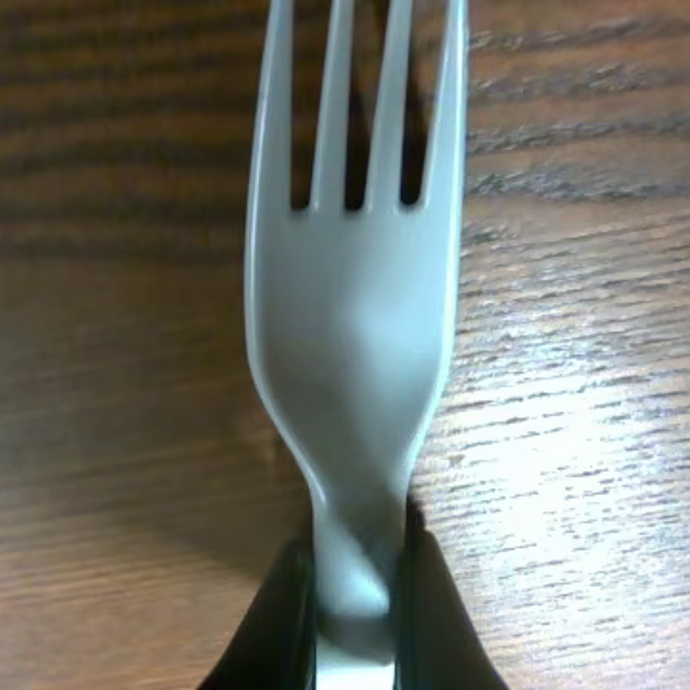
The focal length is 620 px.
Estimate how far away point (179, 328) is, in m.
0.080
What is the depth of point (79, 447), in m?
0.087
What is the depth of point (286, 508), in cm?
9.3
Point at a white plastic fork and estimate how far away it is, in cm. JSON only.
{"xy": [349, 269], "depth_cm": 7.5}
